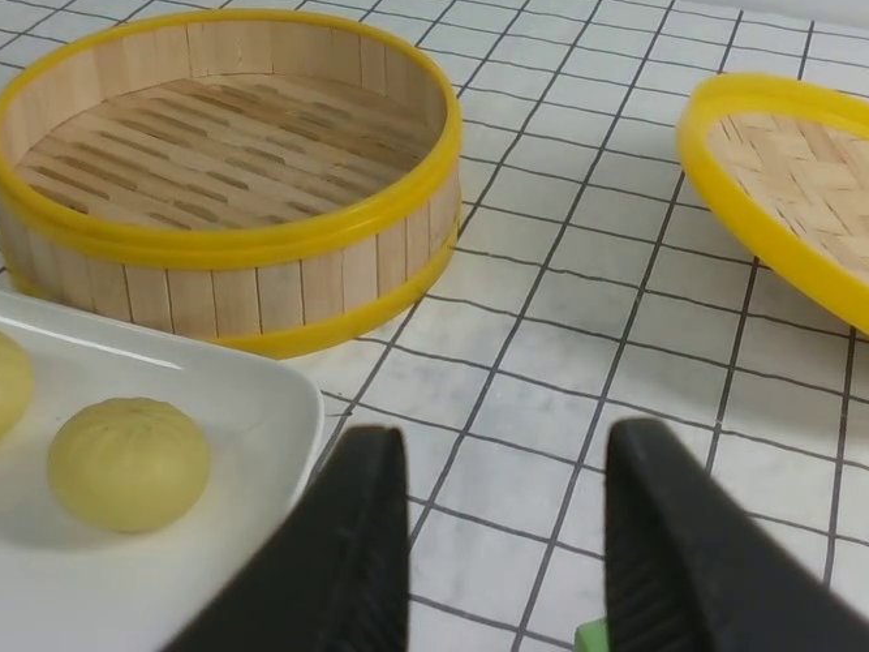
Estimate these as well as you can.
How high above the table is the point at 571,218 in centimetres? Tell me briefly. Measured up from the table, the point at 571,218 is at 0.0cm.
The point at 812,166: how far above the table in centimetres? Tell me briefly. Relative to the table, the height of the point at 812,166 is 3.4cm.
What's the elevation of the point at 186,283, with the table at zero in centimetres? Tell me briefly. Relative to the table, the height of the point at 186,283 is 4.4cm.
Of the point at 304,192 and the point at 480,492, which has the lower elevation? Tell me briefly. The one that's lower is the point at 480,492.
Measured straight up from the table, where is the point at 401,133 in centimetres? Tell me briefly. The point at 401,133 is 3.4cm above the table.
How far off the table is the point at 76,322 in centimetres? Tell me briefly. The point at 76,322 is 2.3cm above the table.
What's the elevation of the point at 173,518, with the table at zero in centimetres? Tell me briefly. Relative to the table, the height of the point at 173,518 is 1.7cm.
